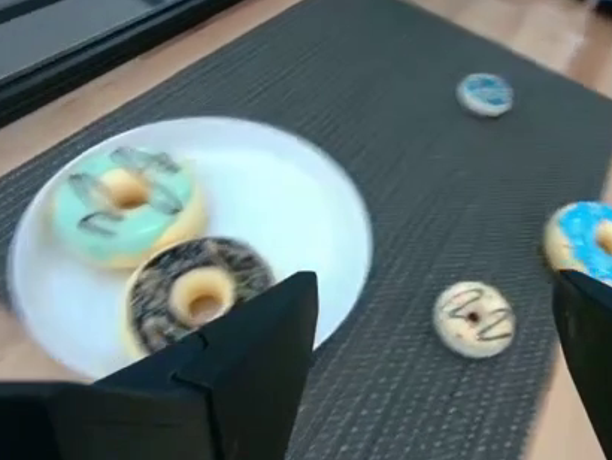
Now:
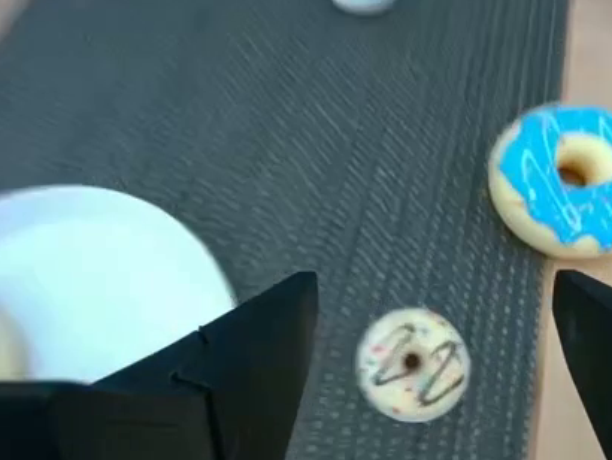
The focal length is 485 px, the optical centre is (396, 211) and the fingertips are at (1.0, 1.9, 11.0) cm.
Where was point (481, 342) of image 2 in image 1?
[519, 329]
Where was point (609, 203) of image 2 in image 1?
out of view
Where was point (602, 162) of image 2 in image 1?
out of view
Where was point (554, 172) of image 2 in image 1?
[593, 238]
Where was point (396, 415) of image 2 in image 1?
[456, 342]
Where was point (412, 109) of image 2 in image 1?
[502, 180]
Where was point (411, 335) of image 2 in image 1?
[479, 296]
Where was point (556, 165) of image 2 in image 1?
[594, 235]
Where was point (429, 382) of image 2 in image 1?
[487, 328]
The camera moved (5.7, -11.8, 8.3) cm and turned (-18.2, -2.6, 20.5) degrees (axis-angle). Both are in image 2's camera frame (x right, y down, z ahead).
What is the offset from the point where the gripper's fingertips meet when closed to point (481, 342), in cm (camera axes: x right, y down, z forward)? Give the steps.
Match in image 1: (519, 329)
Lens distortion: small
Without the rotation = (519, 329) rotated by (18.2, 2.6, -20.5) degrees = (547, 122)
Parallax in y = 122 - 342 = -220 px
Pixels from centre = 122 - 211 = -89 px
Depth = (focal length * move down - pixels from centre * move ahead) / parallax = (485 * (-11.8) - (-89) * 8.3) / (-220) = (-5723 - (-738.7)) / (-220) = -4984.3 / (-220) = 22.7 cm
Right of the camera = (x - centre x) * depth / focal length = (481 - 396) * 22.7 / 485 = 4.0 cm
Down from the camera = (y - centre y) * depth / focal length = (342 - 211) * 22.7 / 485 = 6.1 cm
Offset = (right, down, depth) - fingertips = (4.0, 6.1, 22.7) - (1.0, 1.9, 11.0) = (3.0, 4.2, 11.7) cm
Would closing now pinch that exact spot? no
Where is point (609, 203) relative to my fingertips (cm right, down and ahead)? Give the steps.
Match in image 1: out of view, so can't triangulate
Depth by eye ~ 22.5 cm
Right of the camera = (x - centre x) * depth / focal length = (609 - 396) * 22.5 / 485 = 9.9 cm
Down from the camera = (y - centre y) * depth / focal length = (203 - 211) * 22.5 / 485 = -0.4 cm
Offset = (right, down, depth) - fingertips = (9.9, -0.4, 22.5) - (1.0, 1.9, 11.0) = (8.9, -2.3, 11.5) cm
Would closing now pinch that exact spot? no
